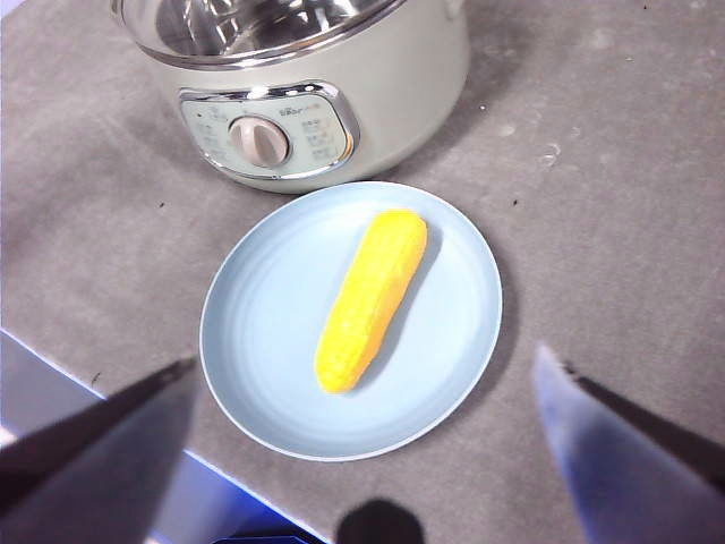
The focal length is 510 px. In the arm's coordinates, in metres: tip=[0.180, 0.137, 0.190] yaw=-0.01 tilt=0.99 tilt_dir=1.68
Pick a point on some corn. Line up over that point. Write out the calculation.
Corn: pixel (372, 297)
Going straight down, the gripper lands at: (427, 505)
Gap right in the image ≈ -0.024 m
Gap up in the image ≈ 0.111 m
Image right, in the arm's axes = (cos(yaw), sin(yaw)) = (cos(-0.01), sin(-0.01)) = (1.000, -0.010)
Image up, in the arm's axes = (-sin(yaw), cos(yaw)) = (0.010, 1.000)
Move = gap right * image right + gap up * image up = -0.024 * (1.000, -0.010) + 0.111 * (0.010, 1.000) = (-0.023, 0.111) m
Target = tip + move = (0.180, 0.137) + (-0.023, 0.111) = (0.157, 0.248) m
Length of the move = sqrt((-0.023)^2 + 0.111^2) = 0.113 m
Already lined up (within 0.02 m)? 0.113 >= 0.02, so no
